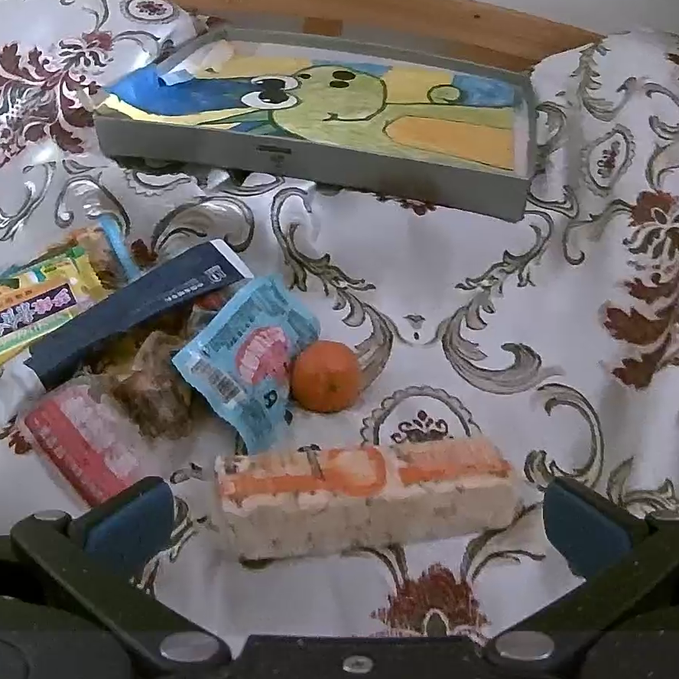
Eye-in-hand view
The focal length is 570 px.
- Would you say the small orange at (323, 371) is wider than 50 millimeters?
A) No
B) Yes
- A) No
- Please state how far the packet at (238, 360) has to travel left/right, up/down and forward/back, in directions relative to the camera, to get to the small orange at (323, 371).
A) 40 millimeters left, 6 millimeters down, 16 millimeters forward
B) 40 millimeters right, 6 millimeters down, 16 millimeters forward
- B) 40 millimeters right, 6 millimeters down, 16 millimeters forward
